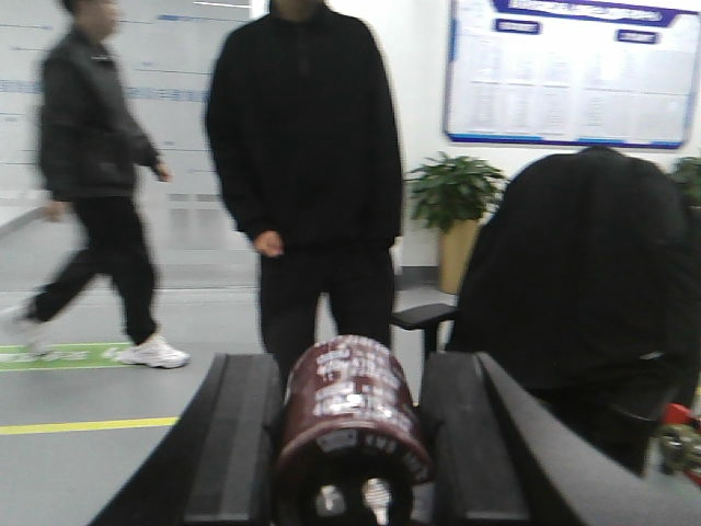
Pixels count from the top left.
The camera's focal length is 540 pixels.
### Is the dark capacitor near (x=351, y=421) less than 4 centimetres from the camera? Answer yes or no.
No.

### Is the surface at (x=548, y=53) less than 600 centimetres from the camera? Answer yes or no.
Yes.

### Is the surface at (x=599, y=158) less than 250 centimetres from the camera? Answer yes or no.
Yes.

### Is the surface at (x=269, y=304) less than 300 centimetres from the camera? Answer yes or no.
Yes.

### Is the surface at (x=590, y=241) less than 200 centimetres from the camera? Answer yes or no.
Yes.

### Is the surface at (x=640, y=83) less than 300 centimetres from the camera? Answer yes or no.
No.

